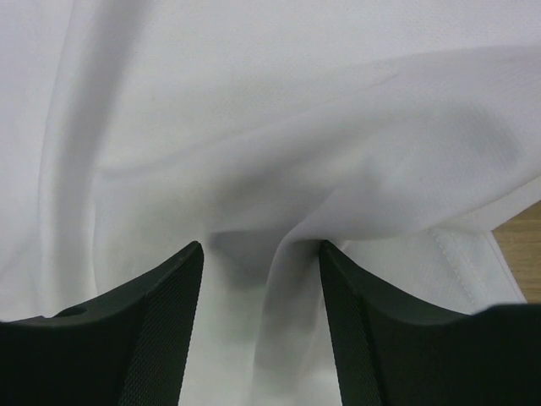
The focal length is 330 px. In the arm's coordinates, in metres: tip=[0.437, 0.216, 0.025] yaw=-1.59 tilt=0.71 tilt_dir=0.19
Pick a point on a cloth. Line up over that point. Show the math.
Cloth: pixel (259, 130)
Where the gripper would land: (262, 244)
Gap right in the picture ≈ 0.000 m
Gap up in the picture ≈ 0.052 m
Picture right, in the arm's axes = (cos(yaw), sin(yaw)) = (cos(-1.59), sin(-1.59)) = (-0.019, -1.000)
Picture up, in the arm's axes = (-sin(yaw), cos(yaw)) = (1.000, -0.019)
Move = gap right × picture right + gap up × picture up = 0.000 × (-0.019, -1.000) + 0.052 × (1.000, -0.019) = (0.052, -0.001) m
New position = tip + move = (0.437, 0.216) + (0.052, -0.001) = (0.489, 0.215) m
Distance to move = √(0.052² + (-0.001)²) = 0.052 m
Already lined up (within 0.02 m)? 0.052 ≥ 0.02, so no
